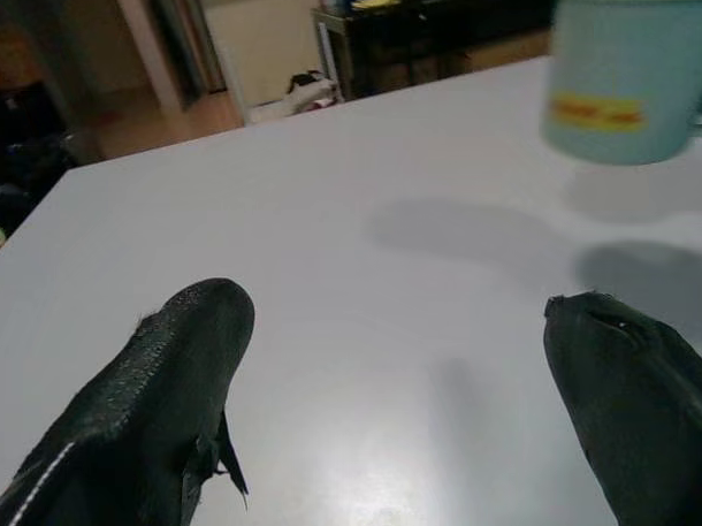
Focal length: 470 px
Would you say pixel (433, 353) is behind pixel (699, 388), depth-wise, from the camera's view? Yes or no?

yes

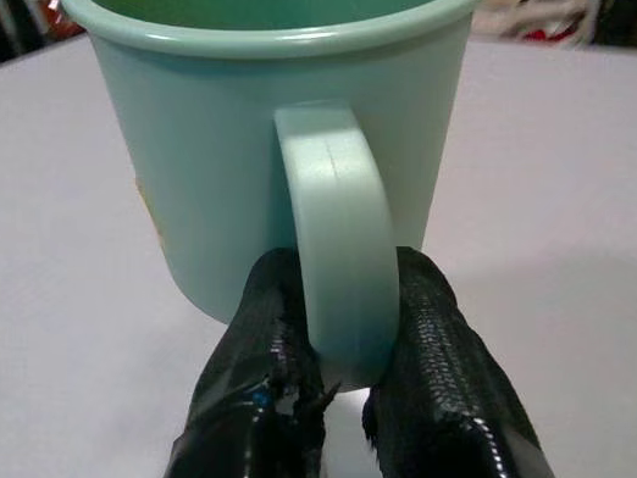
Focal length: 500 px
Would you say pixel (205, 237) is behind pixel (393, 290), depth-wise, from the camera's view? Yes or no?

yes

